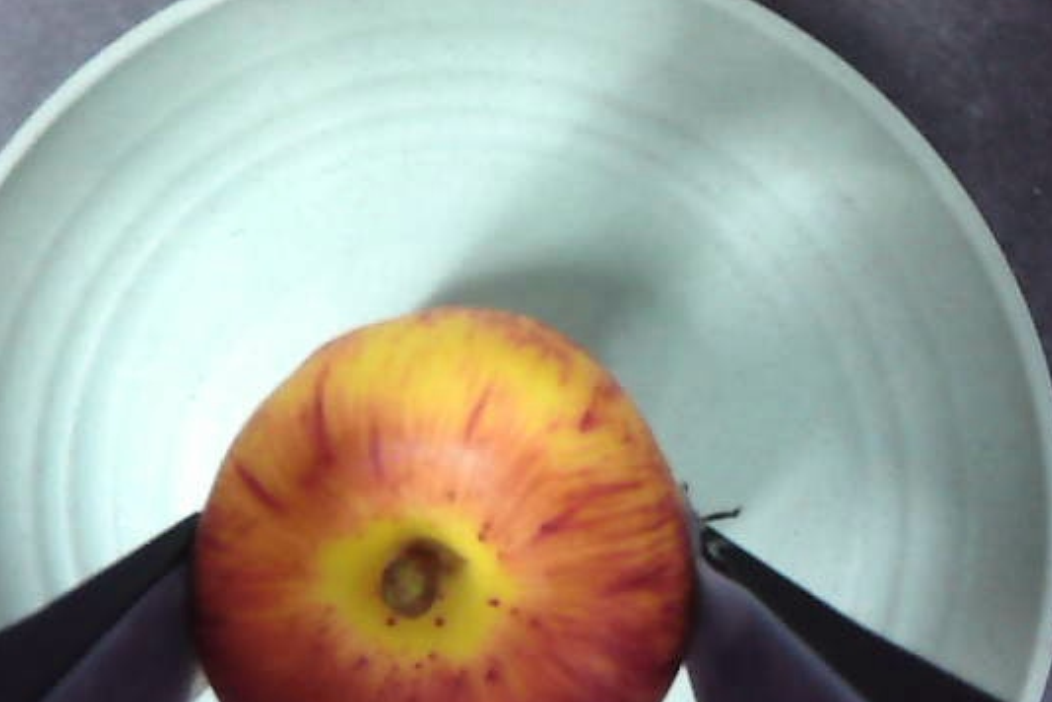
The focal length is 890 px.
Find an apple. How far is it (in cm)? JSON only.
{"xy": [446, 562], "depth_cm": 10.3}
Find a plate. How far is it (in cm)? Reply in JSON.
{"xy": [556, 129], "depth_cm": 15.6}
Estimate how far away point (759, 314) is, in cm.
16.0
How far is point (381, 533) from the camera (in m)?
0.10
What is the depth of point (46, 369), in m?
0.16
